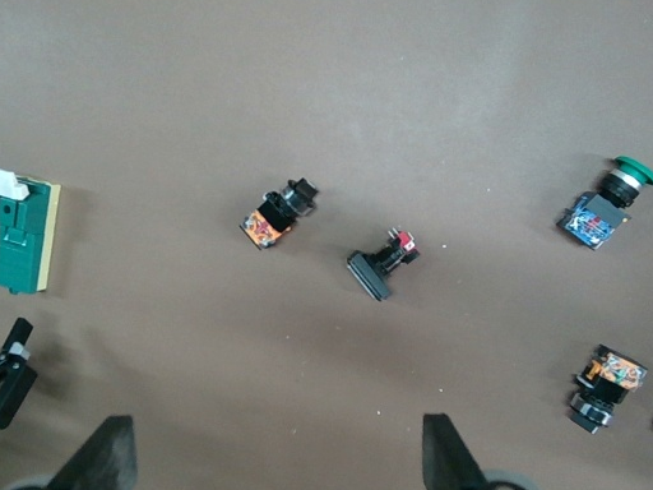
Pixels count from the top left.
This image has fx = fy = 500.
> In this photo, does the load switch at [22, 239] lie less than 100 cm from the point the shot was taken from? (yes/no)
yes
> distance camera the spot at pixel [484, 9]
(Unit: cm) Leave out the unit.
44.5
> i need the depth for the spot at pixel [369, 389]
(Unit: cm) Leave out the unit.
50.6
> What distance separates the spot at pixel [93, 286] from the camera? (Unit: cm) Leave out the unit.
53.3
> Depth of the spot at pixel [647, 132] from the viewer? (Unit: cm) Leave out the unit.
44.1
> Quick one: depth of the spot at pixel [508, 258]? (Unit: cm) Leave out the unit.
47.0
